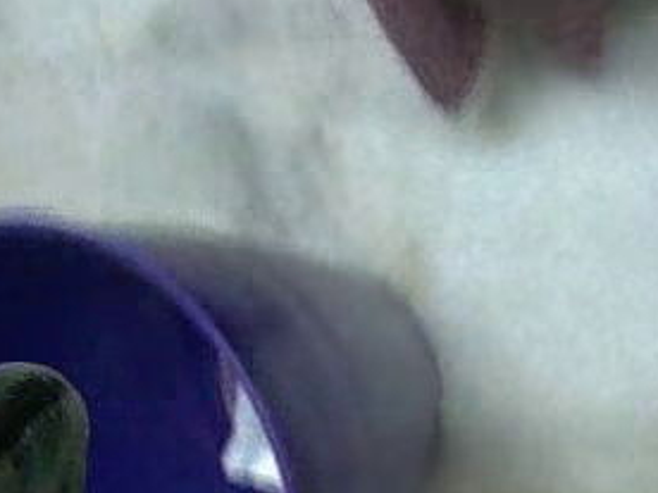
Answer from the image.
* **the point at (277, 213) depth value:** 0.69 m.
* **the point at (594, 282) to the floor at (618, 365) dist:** 0.05 m.
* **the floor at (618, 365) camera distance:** 0.60 m.
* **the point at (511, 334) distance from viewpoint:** 0.63 m.
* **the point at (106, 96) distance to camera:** 0.76 m.
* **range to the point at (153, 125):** 0.74 m.
